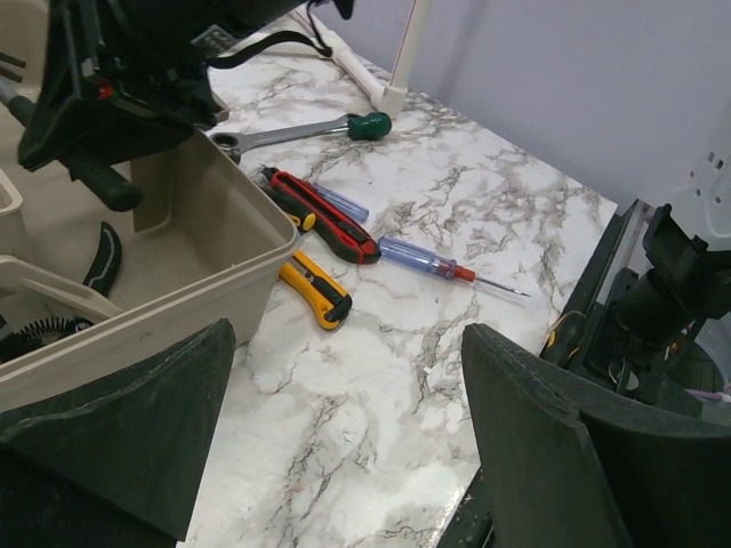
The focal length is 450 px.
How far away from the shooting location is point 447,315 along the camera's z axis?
42.4 centimetres

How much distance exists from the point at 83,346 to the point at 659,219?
45.3 centimetres

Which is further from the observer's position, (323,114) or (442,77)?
(442,77)

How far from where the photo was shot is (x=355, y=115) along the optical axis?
626 mm

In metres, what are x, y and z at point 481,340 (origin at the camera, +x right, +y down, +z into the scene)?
(0.032, 0.017, 0.127)

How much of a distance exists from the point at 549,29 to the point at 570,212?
0.274 metres

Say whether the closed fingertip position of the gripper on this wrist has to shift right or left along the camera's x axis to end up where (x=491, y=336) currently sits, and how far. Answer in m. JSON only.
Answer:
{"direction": "right", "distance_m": 0.041}

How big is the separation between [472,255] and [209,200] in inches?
11.37

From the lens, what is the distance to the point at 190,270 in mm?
371

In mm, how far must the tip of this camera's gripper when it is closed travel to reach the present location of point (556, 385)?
74

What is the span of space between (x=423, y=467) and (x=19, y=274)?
0.863 ft

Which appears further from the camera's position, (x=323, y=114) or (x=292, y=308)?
(x=323, y=114)

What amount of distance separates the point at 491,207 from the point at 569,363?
23.7 cm

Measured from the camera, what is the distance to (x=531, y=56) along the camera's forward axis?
67.9cm

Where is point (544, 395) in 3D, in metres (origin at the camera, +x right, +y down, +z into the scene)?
(0.034, 0.023, 0.086)

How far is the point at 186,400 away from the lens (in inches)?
4.38

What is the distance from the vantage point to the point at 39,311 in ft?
1.009

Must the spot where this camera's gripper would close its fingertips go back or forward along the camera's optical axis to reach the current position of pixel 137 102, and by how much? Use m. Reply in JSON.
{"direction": "forward", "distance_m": 0.079}

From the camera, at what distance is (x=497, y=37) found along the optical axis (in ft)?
2.272

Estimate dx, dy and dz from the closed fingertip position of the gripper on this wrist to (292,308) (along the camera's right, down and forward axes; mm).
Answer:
(-58, 6, 230)

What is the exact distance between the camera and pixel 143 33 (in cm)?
22.1

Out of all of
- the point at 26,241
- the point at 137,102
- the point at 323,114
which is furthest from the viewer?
the point at 323,114

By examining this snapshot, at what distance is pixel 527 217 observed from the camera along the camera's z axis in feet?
1.925

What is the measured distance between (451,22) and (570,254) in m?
0.433

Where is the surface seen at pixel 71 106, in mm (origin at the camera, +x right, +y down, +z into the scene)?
(-148, -86, 220)

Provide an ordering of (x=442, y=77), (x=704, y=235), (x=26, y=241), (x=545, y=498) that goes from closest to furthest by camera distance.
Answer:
(x=545, y=498), (x=26, y=241), (x=704, y=235), (x=442, y=77)

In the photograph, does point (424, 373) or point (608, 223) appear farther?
point (608, 223)
